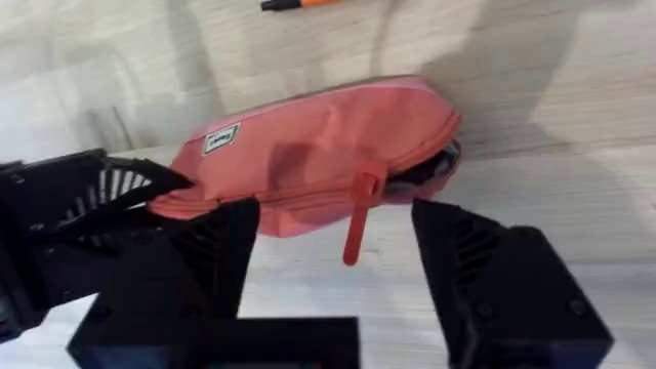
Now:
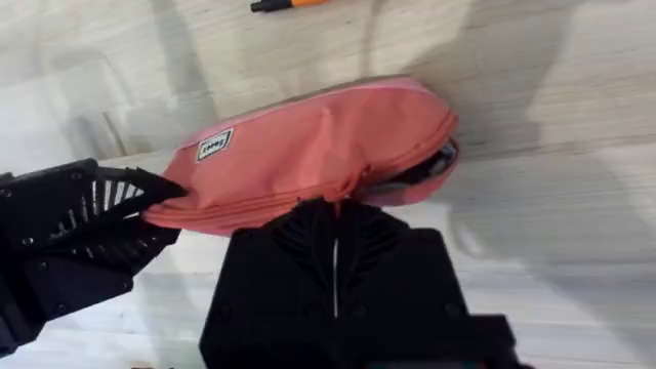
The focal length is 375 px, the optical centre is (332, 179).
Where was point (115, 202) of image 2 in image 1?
[122, 191]
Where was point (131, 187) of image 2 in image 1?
[139, 177]
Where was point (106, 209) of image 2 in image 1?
[113, 198]
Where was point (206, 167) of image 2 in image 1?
[212, 160]
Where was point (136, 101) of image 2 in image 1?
[145, 96]
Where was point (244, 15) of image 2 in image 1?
[254, 14]
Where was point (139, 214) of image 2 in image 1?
[146, 204]
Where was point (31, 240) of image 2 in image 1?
[40, 225]
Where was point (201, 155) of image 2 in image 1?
[207, 148]
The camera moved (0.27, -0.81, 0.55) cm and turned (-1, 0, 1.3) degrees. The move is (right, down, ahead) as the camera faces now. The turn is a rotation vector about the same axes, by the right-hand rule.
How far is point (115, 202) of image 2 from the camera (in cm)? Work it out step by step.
Same point in image 1: (122, 191)
Lens distortion: small
Corrected for the turn = (122, 191) rotated by (1, 0, -1.3) degrees = (122, 189)
Parallax in y = 189 - 202 = -13 px
Pixels from centre = 189 - 179 = 10 px
Depth = (focal length * move down - pixels from centre * move ahead) / parallax = (375 * (-0.81) - 10 * 0.55) / (-13) = (-303.75 - 5.5) / (-13) = -309.25 / (-13) = 23.8 cm
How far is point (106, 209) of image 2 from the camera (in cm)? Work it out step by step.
Same point in image 1: (113, 198)
Lens distortion: small
Corrected for the turn = (113, 198) rotated by (1, 0, -1.3) degrees = (114, 196)
Parallax in y = 196 - 209 = -13 px
Pixels from centre = 196 - 179 = 17 px
Depth = (focal length * move down - pixels from centre * move ahead) / parallax = (375 * (-0.81) - 17 * 0.55) / (-13) = (-303.75 - 9.35) / (-13) = -313.1 / (-13) = 24.1 cm
